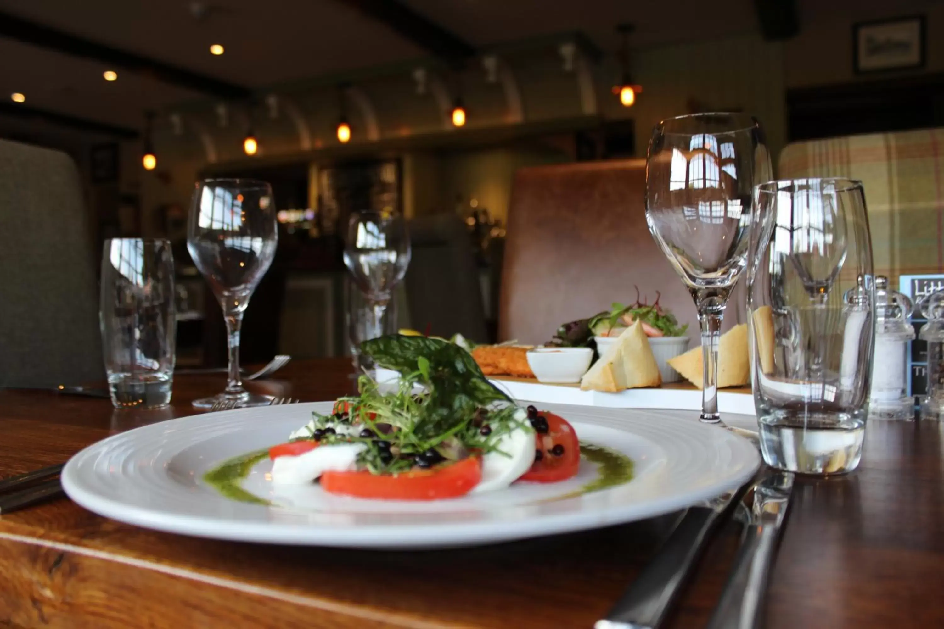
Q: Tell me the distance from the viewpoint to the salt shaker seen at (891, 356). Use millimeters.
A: 735 millimeters
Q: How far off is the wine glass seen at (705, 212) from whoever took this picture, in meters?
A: 0.618 meters
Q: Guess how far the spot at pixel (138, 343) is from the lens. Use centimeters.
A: 82.4 centimeters
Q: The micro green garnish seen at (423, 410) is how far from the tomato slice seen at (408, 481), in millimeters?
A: 49 millimeters
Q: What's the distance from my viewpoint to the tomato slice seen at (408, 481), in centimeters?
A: 46.3 centimeters
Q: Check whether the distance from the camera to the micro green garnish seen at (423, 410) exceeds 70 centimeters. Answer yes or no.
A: No
